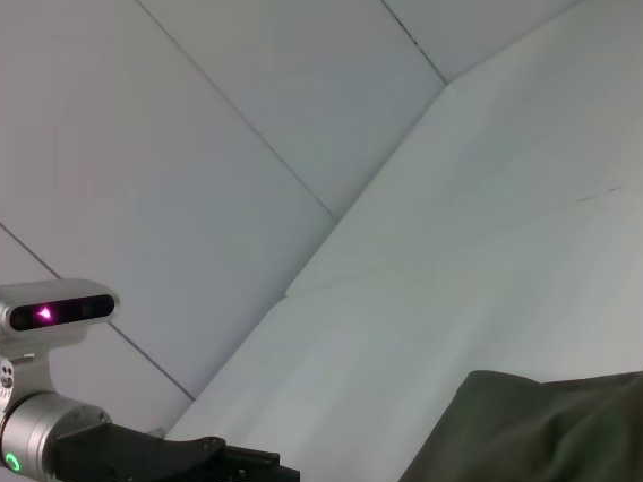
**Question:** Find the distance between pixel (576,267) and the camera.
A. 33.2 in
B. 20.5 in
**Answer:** B

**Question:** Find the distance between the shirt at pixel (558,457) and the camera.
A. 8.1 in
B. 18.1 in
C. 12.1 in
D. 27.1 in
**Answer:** C

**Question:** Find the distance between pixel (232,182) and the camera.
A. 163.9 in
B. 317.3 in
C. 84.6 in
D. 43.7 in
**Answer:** D

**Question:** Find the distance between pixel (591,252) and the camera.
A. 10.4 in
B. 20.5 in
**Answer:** B

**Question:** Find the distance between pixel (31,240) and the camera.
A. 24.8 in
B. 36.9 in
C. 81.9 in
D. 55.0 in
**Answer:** B

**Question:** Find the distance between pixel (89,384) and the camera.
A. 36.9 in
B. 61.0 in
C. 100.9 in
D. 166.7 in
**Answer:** A

